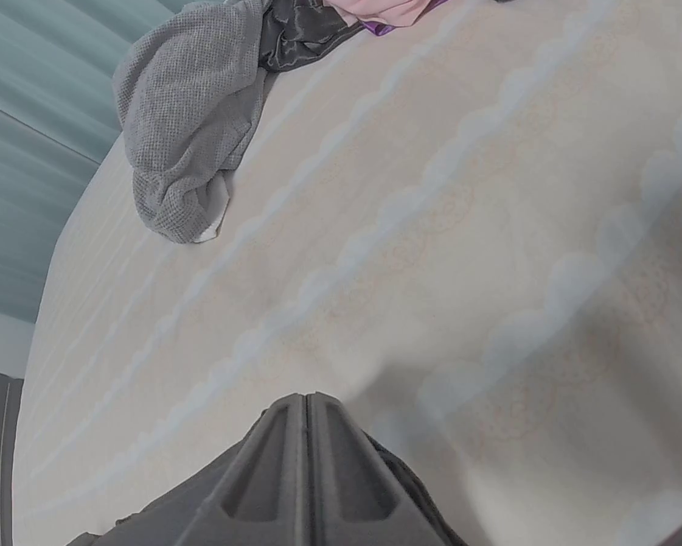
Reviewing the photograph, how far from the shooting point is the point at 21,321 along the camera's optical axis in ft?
5.495

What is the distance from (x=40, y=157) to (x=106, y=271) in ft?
4.440

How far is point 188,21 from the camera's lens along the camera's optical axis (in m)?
0.208

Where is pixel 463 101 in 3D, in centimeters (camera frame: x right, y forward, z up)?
(6.4, 14.3, 8.4)

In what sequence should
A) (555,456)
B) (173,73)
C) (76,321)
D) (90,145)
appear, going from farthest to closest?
(90,145)
(76,321)
(173,73)
(555,456)

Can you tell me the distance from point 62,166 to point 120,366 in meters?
1.529

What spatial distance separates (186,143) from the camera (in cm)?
22.2

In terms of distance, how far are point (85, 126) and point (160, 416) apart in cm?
152.2

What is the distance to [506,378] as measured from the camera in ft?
0.333

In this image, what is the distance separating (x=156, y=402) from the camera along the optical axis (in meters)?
0.212

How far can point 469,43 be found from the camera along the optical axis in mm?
150

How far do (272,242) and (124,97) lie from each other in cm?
22.4

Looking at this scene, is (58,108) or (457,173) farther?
(58,108)

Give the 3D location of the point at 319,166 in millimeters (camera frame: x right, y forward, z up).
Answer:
(-12, 189, 66)

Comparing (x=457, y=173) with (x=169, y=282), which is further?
(x=169, y=282)

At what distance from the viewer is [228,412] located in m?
0.168

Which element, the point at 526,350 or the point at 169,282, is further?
the point at 169,282

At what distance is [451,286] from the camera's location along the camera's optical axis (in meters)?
0.122

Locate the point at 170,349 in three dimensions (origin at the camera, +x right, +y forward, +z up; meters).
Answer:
(-0.131, 0.223, -0.062)

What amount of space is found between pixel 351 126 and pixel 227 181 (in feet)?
0.418

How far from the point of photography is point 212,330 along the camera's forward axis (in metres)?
0.198

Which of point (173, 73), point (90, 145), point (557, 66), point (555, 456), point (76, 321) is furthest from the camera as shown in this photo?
point (90, 145)

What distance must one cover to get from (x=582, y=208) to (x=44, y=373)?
34.56 inches
